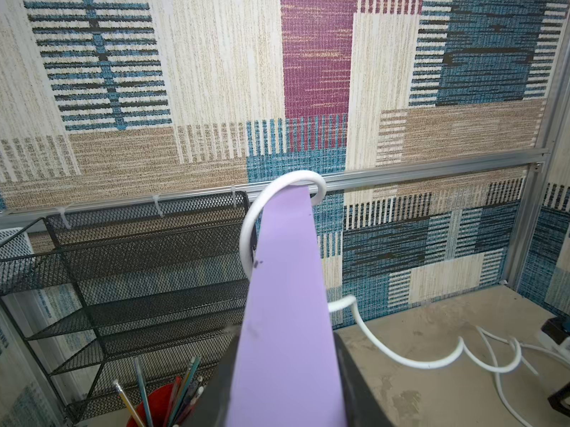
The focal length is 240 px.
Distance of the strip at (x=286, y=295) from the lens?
Roughly 9.6 cm.
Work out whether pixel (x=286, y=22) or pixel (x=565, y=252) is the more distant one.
Pixel (x=565, y=252) is the farther one.
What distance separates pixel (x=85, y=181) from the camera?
Pixel (x=85, y=181) sits about 36.3 cm away.
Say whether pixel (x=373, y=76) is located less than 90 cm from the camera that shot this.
yes
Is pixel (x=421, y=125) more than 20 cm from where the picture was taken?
yes
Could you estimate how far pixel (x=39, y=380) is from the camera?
Somewhere near 42.7 cm.
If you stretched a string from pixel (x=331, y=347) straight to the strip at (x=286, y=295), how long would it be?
They're about 2.5 cm apart.
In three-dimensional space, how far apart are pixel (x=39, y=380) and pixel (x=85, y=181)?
Straight line: 34.8 cm.
